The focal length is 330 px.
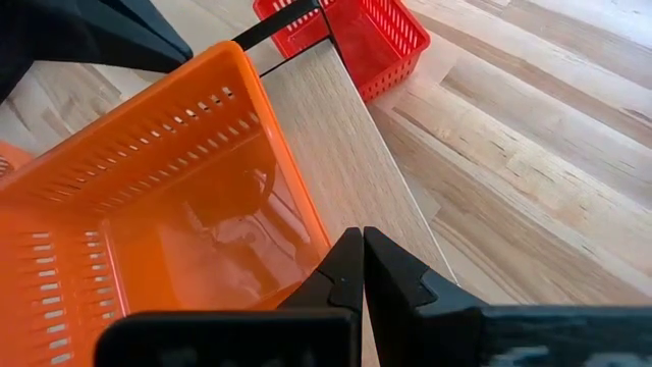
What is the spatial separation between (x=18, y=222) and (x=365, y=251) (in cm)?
19.6

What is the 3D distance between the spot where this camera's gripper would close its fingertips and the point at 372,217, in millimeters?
63

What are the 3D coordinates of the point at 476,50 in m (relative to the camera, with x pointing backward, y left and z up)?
(-0.326, -0.142, 0.132)

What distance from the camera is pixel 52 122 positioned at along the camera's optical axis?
0.459m

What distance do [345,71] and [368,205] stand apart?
0.260 feet

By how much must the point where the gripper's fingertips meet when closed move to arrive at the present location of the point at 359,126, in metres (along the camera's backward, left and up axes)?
(-0.074, -0.004, 0.050)

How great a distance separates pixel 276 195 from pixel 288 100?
0.057 m

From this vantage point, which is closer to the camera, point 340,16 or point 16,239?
point 16,239

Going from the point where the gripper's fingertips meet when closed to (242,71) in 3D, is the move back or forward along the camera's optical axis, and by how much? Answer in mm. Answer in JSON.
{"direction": "forward", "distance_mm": 30}

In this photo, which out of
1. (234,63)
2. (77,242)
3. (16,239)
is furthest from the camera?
(77,242)

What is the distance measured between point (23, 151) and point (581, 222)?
2.168ft

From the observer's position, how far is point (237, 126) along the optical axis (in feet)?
0.601

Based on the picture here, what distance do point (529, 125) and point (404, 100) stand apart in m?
0.116

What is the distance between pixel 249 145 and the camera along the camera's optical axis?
19.4 centimetres

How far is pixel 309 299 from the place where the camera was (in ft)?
0.202

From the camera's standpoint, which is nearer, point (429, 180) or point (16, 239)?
point (16, 239)

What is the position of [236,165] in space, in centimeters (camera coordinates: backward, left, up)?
(-19.5, 5.6, 1.1)

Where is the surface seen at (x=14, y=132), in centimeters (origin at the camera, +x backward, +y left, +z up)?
(-47.5, 46.0, 7.6)

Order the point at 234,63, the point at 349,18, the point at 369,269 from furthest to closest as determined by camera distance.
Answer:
1. the point at 349,18
2. the point at 234,63
3. the point at 369,269

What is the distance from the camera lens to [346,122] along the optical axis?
0.185m

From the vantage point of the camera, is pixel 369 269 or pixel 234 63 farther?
pixel 234 63

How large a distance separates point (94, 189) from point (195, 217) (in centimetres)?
5.7

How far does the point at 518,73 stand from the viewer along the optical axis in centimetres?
31.1

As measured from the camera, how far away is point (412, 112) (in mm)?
330

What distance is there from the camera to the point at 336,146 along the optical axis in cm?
18.4

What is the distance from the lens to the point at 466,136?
312mm

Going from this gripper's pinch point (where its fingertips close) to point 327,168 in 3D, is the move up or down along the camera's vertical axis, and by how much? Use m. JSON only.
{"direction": "up", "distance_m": 0.027}
